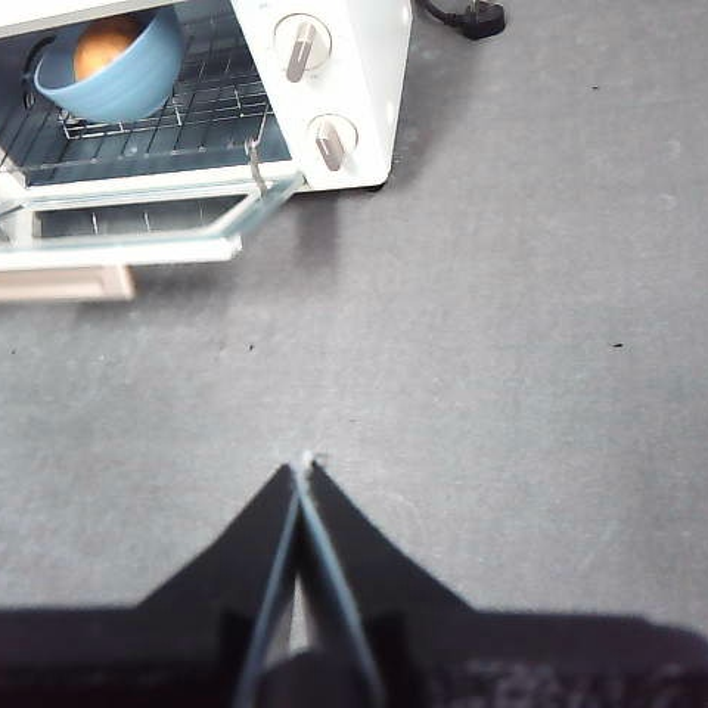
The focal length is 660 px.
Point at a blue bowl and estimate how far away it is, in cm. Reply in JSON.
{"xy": [132, 87], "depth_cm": 46.5}
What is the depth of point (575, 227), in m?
0.470
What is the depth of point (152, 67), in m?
0.463
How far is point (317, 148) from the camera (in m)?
0.483
